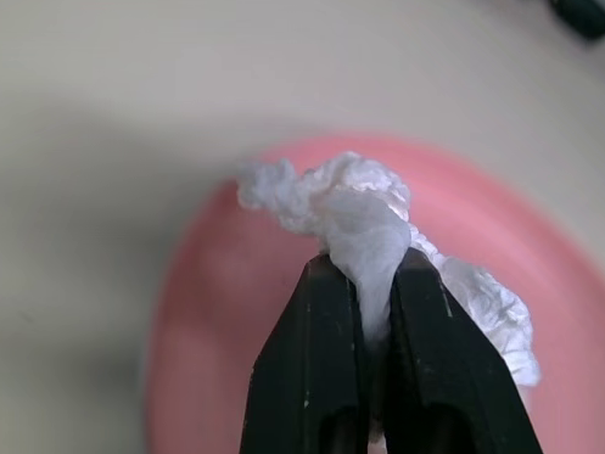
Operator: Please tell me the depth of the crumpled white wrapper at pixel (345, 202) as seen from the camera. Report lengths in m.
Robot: I'd say 0.089 meters.
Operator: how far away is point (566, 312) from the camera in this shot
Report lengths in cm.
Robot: Point (566, 312) sits about 22.5 centimeters away.
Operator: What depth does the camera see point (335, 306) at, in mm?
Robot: The depth is 67 millimeters.
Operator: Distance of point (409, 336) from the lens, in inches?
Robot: The depth is 2.5 inches.
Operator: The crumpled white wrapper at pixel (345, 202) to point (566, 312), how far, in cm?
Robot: Somewhere around 18.6 centimeters.
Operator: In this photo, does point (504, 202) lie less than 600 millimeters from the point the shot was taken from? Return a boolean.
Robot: True
